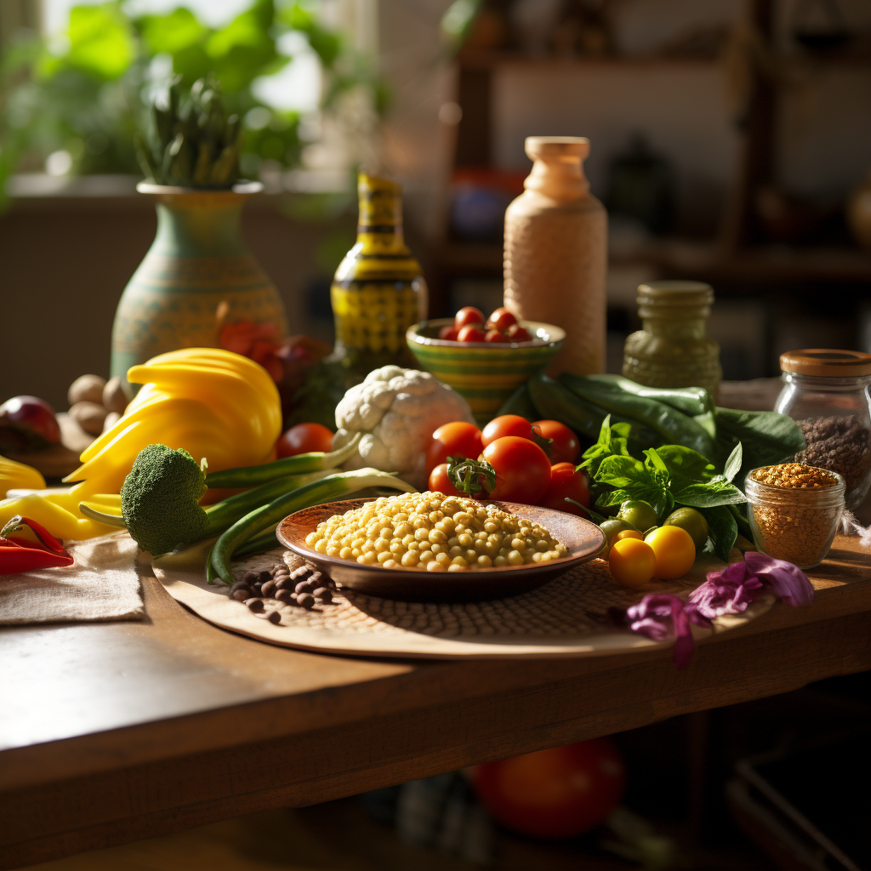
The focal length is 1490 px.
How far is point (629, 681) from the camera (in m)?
0.975
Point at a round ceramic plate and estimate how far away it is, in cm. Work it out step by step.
Location: (446, 580)
Endpoints: (287, 546), (603, 546)
Span in pixels = 603 − 287 = 316 px
Actual span ≈ 20.1 cm
Distance from the camera = focal length × actual span ÷ span in pixels = 1490 × 20.1 ÷ 316 = 94.8 cm
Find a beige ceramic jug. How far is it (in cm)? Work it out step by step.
Location: (559, 253)
Endpoints: (547, 136), (572, 371)
Span in pixels = √((572 − 547)² + (371 − 136)²) = 236 px
Actual span ≈ 20.8 cm
Distance from the camera = focal length × actual span ÷ span in pixels = 1490 × 20.8 ÷ 236 = 131.3 cm
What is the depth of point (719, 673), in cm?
99.9
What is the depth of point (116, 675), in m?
0.895
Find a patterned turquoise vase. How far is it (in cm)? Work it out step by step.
Location: (191, 278)
Endpoints: (134, 388), (247, 182)
Span in pixels = √((247 − 134)² + (388 − 182)²) = 235 px
Actual span ≈ 20.7 cm
Distance from the camera = focal length × actual span ÷ span in pixels = 1490 × 20.7 ÷ 235 = 131.2 cm
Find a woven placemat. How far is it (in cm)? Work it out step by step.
Location: (441, 623)
Endpoints: (163, 584), (764, 611)
Span in pixels = √((764 − 163)² + (611 − 584)²) = 602 px
Actual span ≈ 38.0 cm
Distance from the camera = focal length × actual span ÷ span in pixels = 1490 × 38.0 ÷ 602 = 94.1 cm
